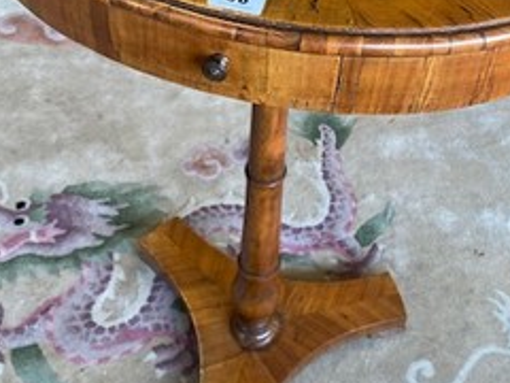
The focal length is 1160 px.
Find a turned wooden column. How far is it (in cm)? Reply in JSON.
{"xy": [262, 232], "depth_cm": 129.8}
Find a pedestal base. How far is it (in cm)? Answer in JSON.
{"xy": [260, 367], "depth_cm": 138.1}
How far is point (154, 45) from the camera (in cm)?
96.7
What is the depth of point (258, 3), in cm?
94.8
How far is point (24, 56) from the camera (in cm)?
179.7
